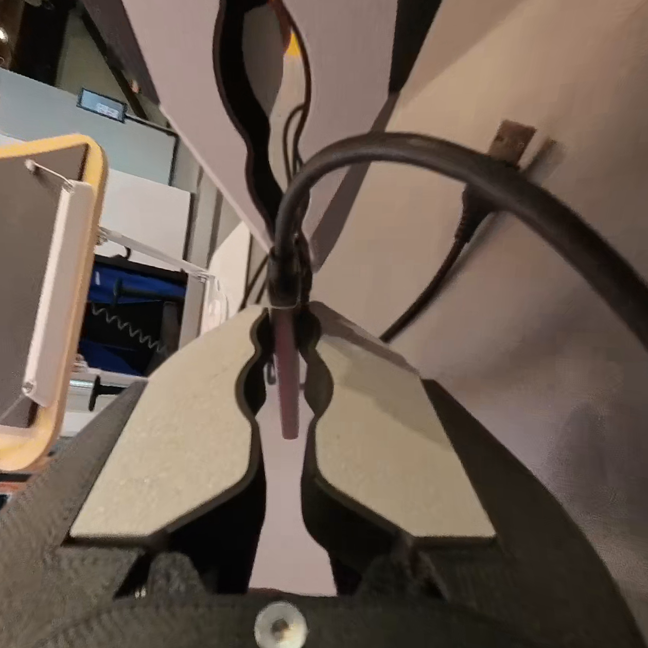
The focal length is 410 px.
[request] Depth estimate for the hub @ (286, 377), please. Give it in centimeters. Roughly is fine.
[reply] ~13 cm.
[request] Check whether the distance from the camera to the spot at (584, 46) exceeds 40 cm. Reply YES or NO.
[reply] NO.
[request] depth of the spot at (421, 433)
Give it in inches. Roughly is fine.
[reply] ~3 in.
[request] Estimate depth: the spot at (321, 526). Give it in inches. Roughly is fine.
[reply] ~3 in.
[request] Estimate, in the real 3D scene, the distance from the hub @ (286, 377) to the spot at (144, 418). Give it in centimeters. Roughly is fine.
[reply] ~6 cm.
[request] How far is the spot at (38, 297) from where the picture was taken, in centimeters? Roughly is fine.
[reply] ~37 cm.
